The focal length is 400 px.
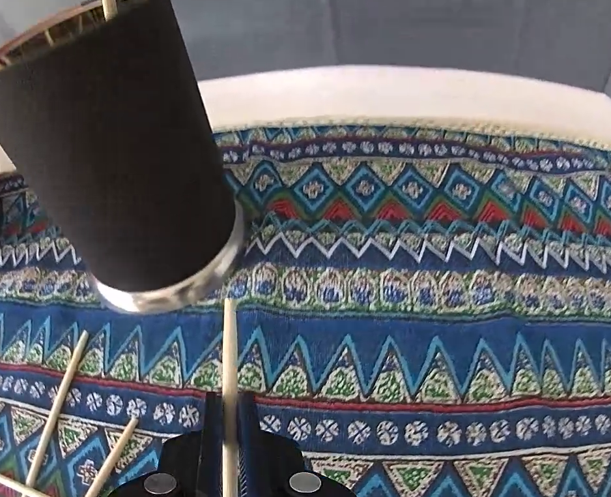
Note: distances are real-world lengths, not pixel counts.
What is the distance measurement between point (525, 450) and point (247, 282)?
0.588 feet

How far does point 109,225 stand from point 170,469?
13.9cm

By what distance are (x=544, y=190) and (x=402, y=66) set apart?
20.1 cm

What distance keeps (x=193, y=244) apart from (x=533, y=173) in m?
0.269

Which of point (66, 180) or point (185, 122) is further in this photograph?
point (185, 122)

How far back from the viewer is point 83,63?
0.123 metres

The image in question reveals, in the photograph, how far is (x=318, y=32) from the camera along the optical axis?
36.6 centimetres

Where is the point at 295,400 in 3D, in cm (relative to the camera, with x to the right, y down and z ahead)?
(-0.3, 7.3, 18.6)

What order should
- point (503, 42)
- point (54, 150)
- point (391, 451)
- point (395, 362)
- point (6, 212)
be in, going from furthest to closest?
point (503, 42)
point (6, 212)
point (395, 362)
point (391, 451)
point (54, 150)

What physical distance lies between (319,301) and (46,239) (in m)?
0.223

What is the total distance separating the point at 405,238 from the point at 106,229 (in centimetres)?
17.4

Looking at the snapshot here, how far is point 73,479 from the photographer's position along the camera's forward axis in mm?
158

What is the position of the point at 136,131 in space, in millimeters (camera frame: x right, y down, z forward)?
(-69, -52, 156)

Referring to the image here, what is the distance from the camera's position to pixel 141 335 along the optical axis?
21.5 centimetres

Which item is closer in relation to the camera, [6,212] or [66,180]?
[66,180]

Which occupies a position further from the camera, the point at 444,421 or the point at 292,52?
the point at 292,52

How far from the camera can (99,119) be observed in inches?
5.59

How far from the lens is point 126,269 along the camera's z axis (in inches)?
8.20

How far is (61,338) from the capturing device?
0.707 feet

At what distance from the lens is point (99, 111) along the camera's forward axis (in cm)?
14.0

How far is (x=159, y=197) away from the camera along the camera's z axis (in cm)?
18.4

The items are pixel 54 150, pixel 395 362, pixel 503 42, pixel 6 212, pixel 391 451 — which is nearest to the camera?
pixel 54 150

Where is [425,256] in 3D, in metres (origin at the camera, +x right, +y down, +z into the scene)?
(0.073, 0.003, 0.237)
